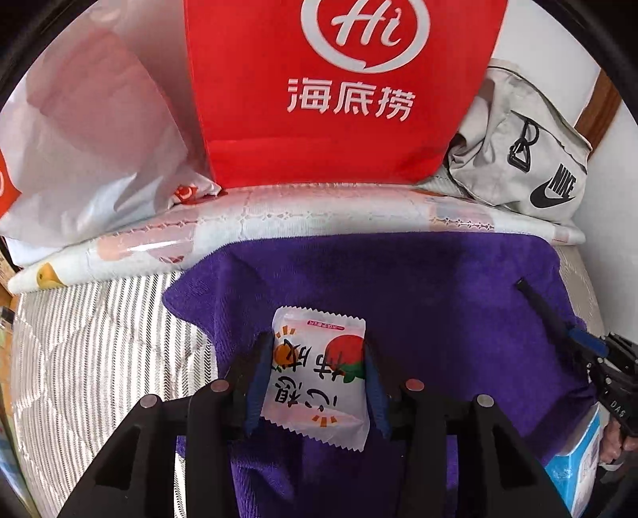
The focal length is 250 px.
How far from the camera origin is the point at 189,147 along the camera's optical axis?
170 millimetres

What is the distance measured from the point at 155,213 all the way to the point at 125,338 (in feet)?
0.32

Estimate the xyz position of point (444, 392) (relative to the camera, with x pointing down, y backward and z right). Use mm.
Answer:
(81, -141, 90)

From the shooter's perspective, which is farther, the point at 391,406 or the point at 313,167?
the point at 313,167

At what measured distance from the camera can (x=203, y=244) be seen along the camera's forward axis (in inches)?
5.41

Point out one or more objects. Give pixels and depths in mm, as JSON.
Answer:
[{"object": "purple towel", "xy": [419, 287], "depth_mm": 170}]

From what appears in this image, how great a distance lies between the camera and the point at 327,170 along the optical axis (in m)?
0.20

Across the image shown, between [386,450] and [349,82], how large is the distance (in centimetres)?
24.4

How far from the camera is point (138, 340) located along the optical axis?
0.14m

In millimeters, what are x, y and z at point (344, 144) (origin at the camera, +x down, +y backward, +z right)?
(-108, -178, 24)

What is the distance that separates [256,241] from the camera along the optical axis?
0.14m

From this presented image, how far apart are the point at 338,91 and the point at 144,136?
143mm

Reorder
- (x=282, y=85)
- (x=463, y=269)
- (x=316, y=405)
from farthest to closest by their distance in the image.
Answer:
(x=463, y=269) → (x=282, y=85) → (x=316, y=405)

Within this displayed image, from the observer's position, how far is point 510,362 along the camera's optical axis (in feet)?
0.51

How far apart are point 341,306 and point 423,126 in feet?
0.55

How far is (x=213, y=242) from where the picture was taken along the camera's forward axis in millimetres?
137

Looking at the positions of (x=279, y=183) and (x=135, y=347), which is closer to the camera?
(x=135, y=347)

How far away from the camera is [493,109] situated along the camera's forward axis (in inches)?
6.28
